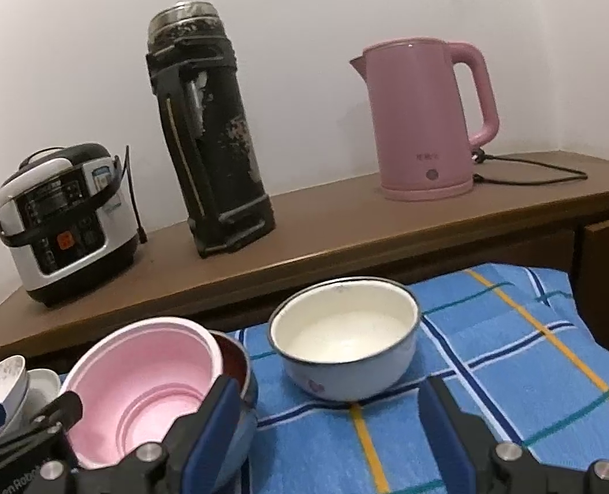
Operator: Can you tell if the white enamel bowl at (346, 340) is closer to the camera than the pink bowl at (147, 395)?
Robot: No.
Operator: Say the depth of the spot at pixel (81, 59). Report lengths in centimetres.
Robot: It's about 59.4 cm away.
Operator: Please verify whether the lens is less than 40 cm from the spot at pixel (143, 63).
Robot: No.
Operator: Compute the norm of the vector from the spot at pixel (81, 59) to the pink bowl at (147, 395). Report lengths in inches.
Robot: Close to 30.0 in.
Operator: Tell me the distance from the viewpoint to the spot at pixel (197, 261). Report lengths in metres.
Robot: Roughly 0.429 m from the viewpoint.
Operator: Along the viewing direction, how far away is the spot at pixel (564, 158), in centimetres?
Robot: Roughly 62.2 cm.
